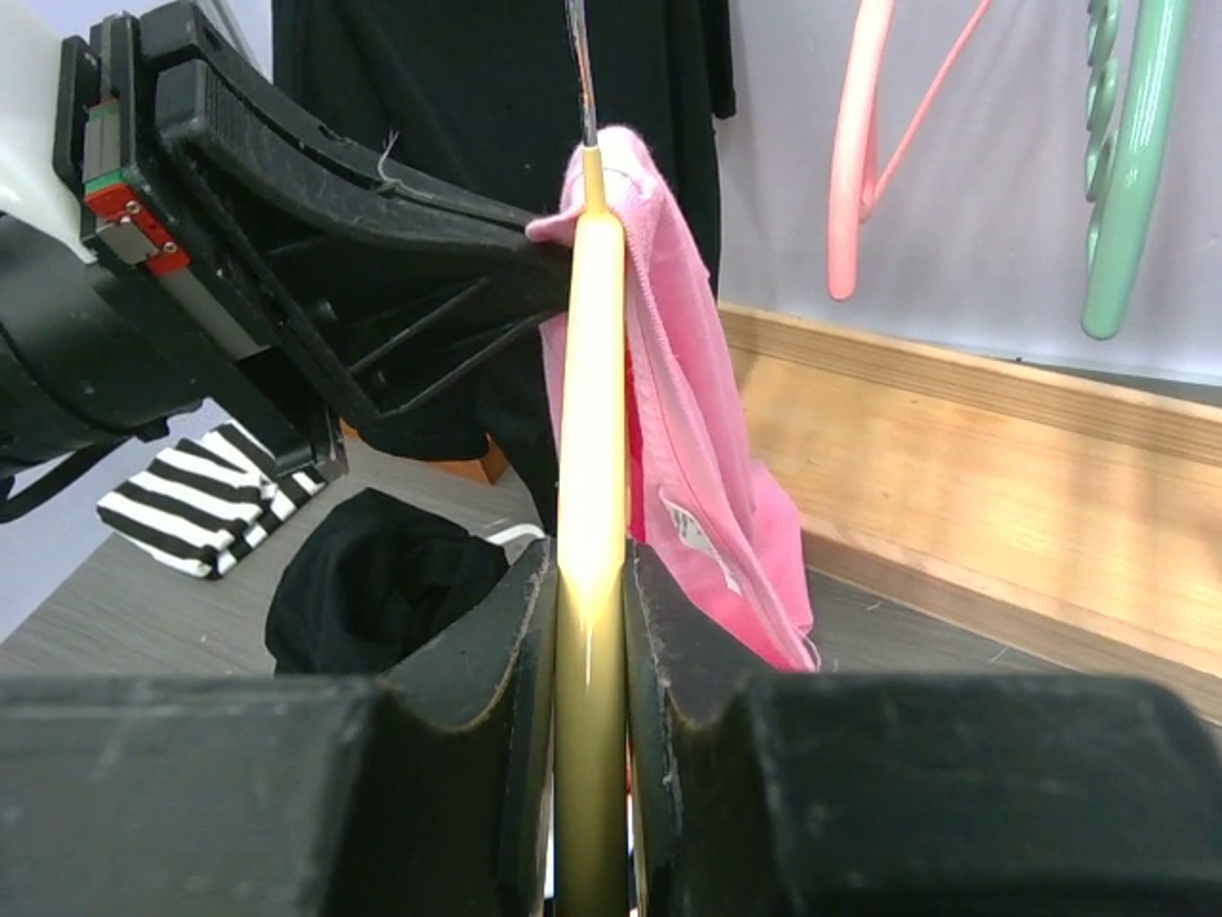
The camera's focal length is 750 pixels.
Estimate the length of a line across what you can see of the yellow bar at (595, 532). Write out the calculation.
Actual size ~ 1.1 cm
Edge pixels: (558, 532), (625, 532)
Apparent size = 625 - 558 = 67 px
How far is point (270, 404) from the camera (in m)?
0.182
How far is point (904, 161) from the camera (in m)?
0.658
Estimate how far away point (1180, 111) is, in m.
0.544
